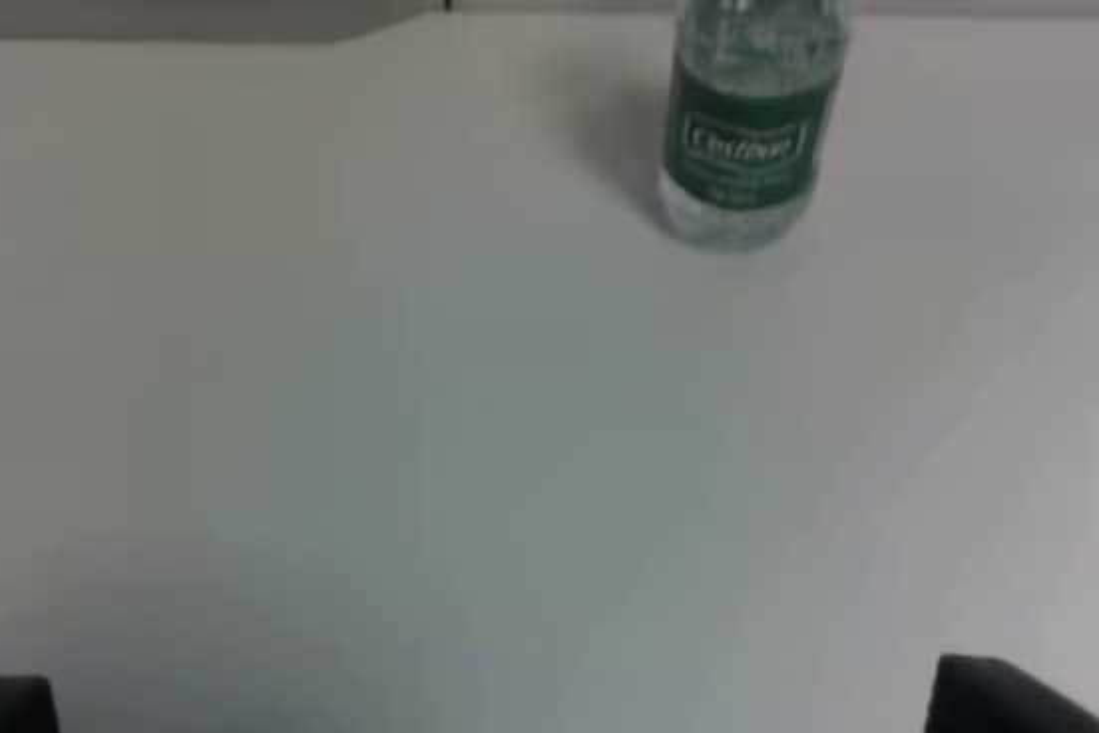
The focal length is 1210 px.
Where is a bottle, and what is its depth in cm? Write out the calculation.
Location: (755, 60)
Edge pixels: (670, 112), (824, 130)
Size in the image = √((824 - 670)² + (130 - 112)²) = 155 px
Actual size ≈ 5.4 cm
Depth = focal length · actual size / size in the image = 1210 · 5.4 / 155 = 42.2 cm
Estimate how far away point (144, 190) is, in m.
0.49
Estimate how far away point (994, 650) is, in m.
0.37
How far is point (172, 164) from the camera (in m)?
0.50
